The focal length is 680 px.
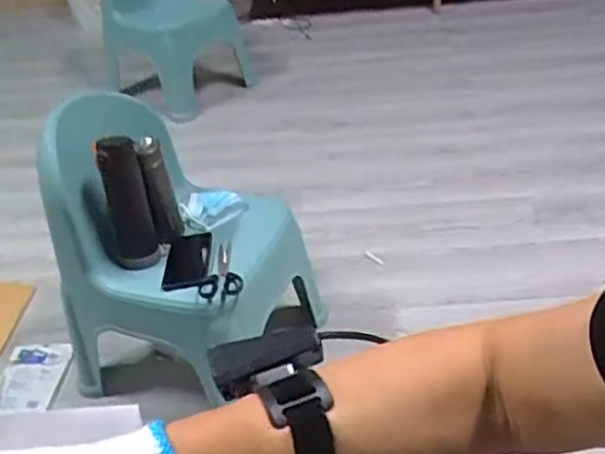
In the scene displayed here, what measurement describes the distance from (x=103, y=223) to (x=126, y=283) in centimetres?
11.4

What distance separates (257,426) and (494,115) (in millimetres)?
2192

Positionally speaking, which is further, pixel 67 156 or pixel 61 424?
pixel 67 156

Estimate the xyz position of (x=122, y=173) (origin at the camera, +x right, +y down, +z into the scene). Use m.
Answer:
(-0.304, -0.091, 1.163)

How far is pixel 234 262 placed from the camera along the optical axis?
141.9 centimetres

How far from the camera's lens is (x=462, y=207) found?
1964mm

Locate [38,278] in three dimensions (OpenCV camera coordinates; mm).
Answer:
(-668, 129, 1748)

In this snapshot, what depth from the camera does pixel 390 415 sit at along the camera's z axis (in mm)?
376

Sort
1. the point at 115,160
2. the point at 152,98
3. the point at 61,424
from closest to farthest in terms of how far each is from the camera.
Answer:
the point at 61,424
the point at 115,160
the point at 152,98

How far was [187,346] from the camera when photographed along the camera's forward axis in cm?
122.2

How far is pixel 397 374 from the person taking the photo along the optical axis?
1.257 feet

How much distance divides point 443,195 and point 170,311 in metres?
1.062

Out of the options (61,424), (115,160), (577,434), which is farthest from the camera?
(115,160)

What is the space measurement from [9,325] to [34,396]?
703 mm

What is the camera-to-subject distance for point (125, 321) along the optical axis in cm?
125.2

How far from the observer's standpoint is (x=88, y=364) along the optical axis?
1.387 metres

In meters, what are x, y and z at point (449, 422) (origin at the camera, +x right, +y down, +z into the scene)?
(0.082, 0.109, 0.382)

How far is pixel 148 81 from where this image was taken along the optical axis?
7.942 ft

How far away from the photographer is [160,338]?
4.016 ft

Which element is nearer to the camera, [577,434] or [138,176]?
[577,434]

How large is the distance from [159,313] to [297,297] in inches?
15.28

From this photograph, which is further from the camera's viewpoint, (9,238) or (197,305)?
(9,238)

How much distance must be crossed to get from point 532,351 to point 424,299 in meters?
1.289
